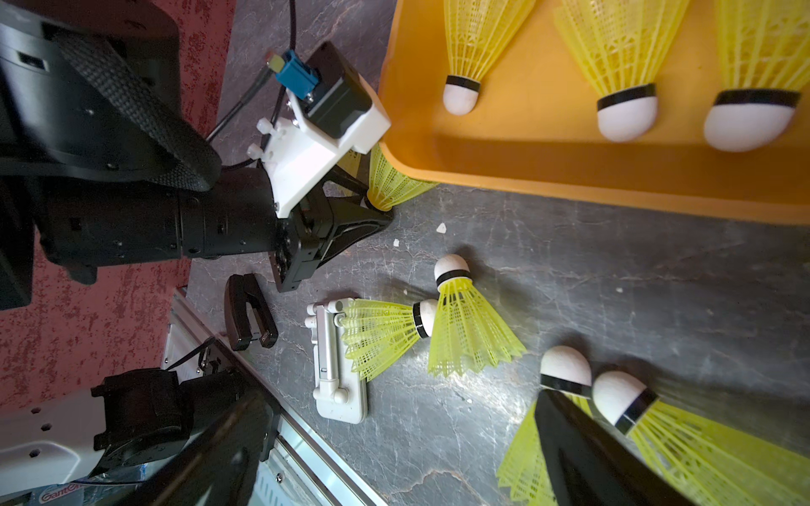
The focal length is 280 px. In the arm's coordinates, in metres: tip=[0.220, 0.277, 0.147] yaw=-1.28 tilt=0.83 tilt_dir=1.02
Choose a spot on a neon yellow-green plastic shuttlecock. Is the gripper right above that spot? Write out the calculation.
Neon yellow-green plastic shuttlecock: pixel (384, 327)
Spot straight below the gripper: (500, 352)
Offset right in the picture: about -0.085 m
Offset up in the picture: about 0.008 m
Picture right, in the arm's axes = (cos(yaw), sin(yaw)) = (cos(-1.28), sin(-1.28)) = (0.287, -0.958)
Picture up, in the arm's axes = (-sin(yaw), cos(yaw)) = (0.958, 0.287)
Move = offset right * picture right + offset up * picture up = -0.085 * (0.287, -0.958) + 0.008 * (0.958, 0.287) = (-0.017, 0.084) m
Goal = tip + move = (0.220, 0.277) + (-0.017, 0.084) = (0.203, 0.361) m
Distance to move = sqrt((-0.017)^2 + 0.084^2) = 0.086 m
Lined up (within 0.02 m)? 0.086 >= 0.02, so no
